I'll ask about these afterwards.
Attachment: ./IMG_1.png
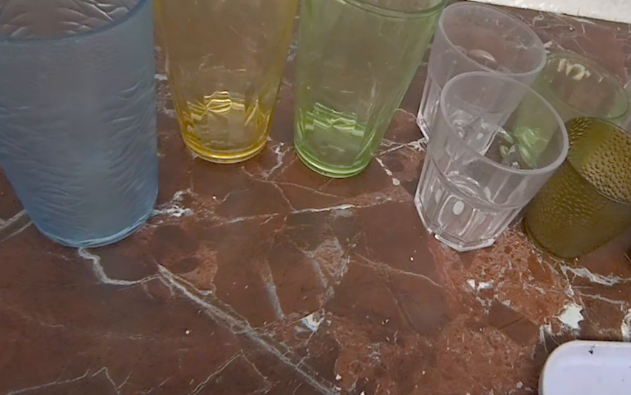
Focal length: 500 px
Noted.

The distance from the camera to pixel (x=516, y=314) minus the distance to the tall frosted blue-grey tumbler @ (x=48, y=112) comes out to 9 centimetres.
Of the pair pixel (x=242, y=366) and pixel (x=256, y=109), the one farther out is pixel (x=256, y=109).
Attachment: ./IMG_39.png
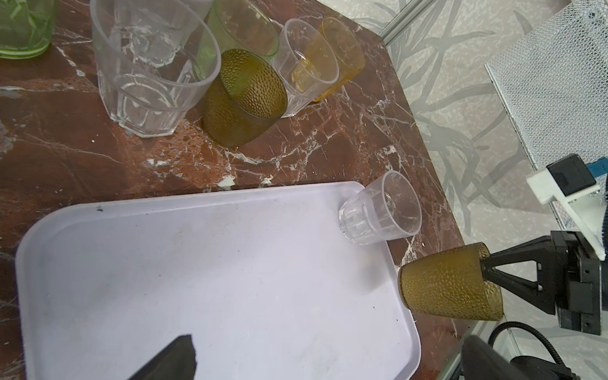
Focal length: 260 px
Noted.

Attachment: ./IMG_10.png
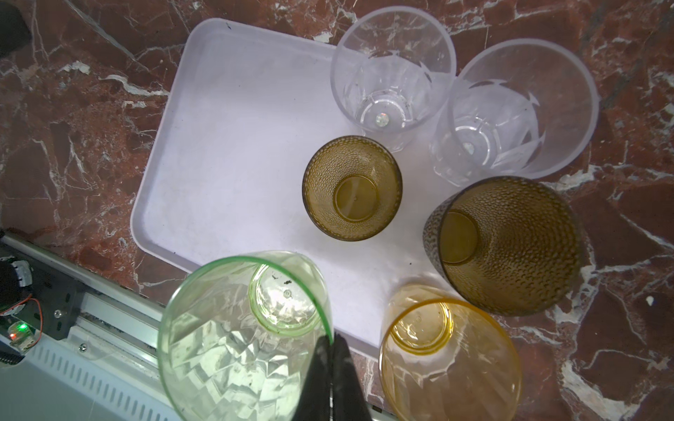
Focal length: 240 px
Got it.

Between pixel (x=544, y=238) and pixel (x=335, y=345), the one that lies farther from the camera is pixel (x=544, y=238).
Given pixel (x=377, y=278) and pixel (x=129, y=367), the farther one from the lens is pixel (x=129, y=367).
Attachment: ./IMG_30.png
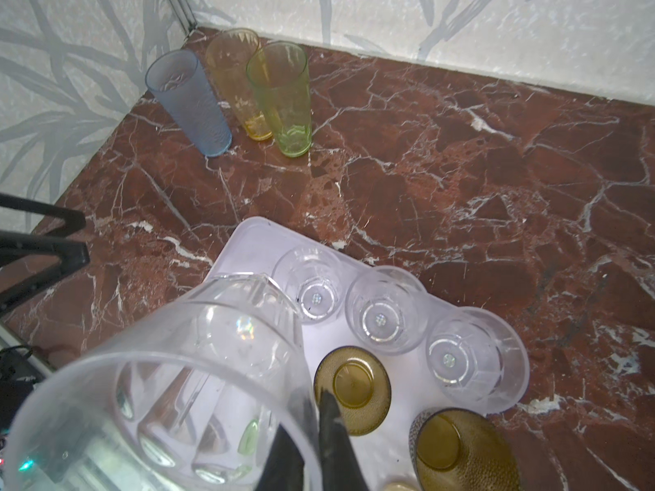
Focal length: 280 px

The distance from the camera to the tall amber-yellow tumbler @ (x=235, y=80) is 39 centimetres.
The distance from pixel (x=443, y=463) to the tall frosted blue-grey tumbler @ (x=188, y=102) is 54 centimetres.
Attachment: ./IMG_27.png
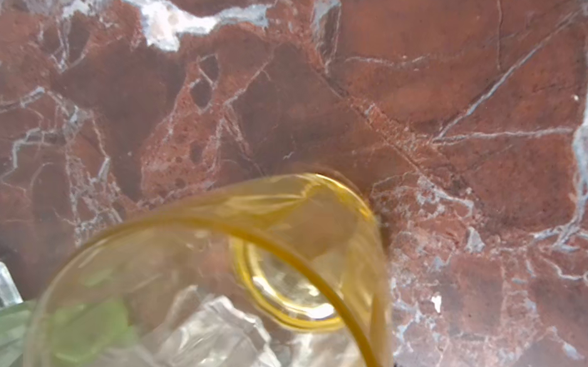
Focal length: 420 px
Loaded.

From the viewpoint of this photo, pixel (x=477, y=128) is 15 centimetres away.
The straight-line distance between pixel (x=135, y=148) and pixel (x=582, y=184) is 20 centimetres.
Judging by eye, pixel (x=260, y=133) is 19 centimetres from the camera.
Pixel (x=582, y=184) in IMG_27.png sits 14 centimetres from the camera.
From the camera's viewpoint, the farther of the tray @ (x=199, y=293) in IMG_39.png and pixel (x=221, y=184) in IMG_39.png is pixel (x=221, y=184) in IMG_39.png.
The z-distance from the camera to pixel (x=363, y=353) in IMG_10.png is 23 centimetres.
